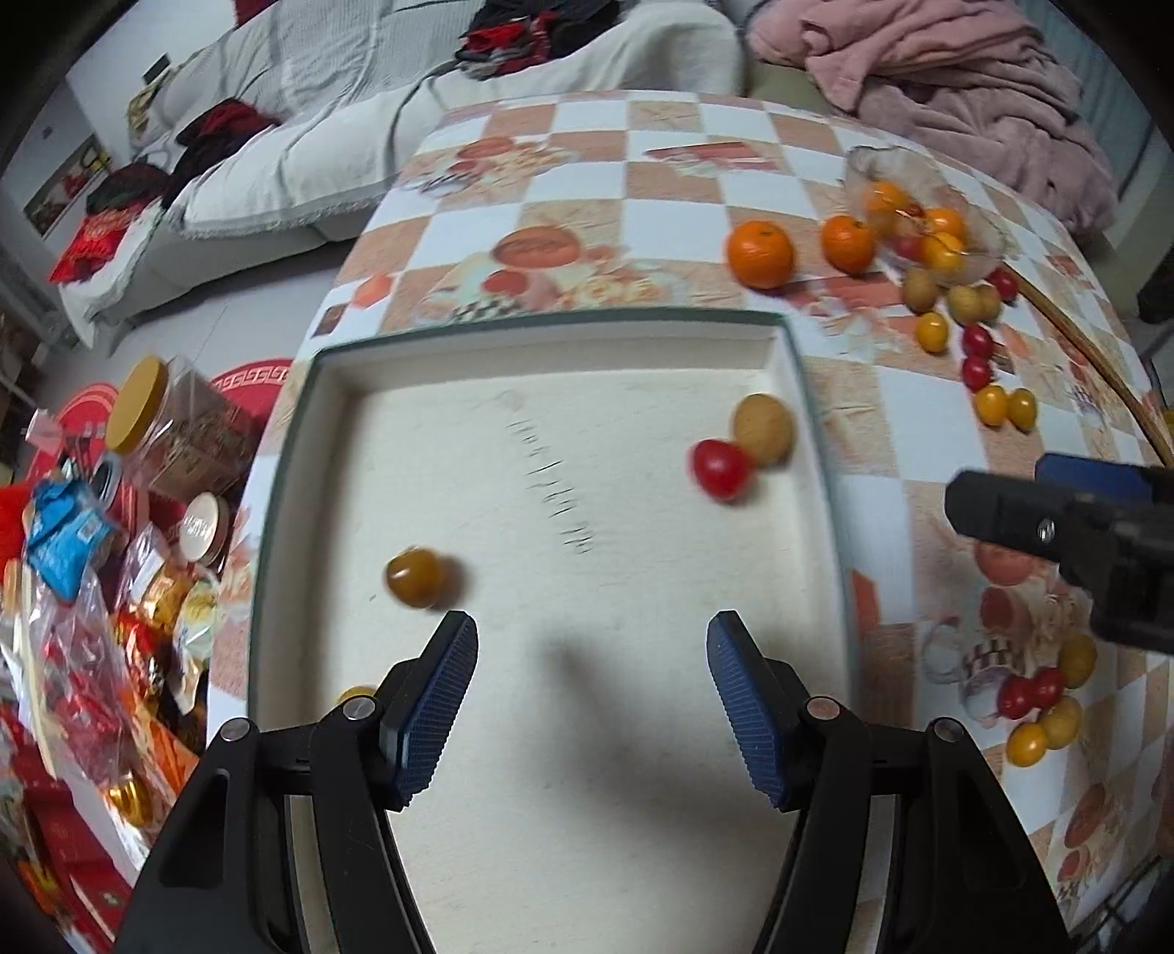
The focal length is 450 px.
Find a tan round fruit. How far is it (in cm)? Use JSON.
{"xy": [764, 430], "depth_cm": 15.7}
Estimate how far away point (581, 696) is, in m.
0.147
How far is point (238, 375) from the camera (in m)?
0.490
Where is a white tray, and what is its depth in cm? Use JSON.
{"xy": [797, 353], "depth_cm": 15.7}
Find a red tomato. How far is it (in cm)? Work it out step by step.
Location: (721, 470)
Edge pixels: (696, 443), (743, 492)
Size in pixels = √((743 − 696)² + (492 − 443)²) = 68 px
Physical size ≈ 2.5 cm
Depth = focal length × physical size ÷ size in pixels = 450 × 2.5 ÷ 68 = 16.5 cm
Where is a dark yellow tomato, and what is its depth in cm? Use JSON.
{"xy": [415, 578], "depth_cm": 14.7}
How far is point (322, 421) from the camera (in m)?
0.181
